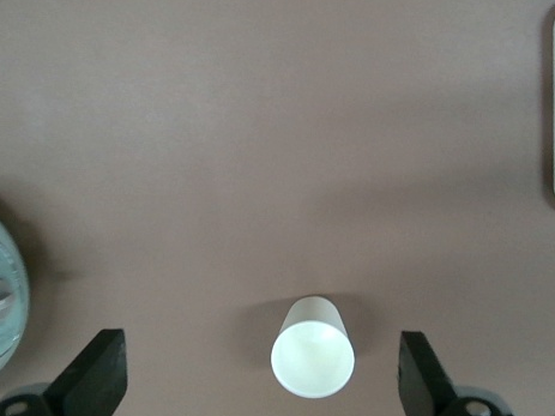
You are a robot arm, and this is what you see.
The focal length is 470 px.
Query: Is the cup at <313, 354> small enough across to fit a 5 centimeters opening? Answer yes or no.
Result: No
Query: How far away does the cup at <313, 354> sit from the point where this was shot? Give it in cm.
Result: 43 centimeters
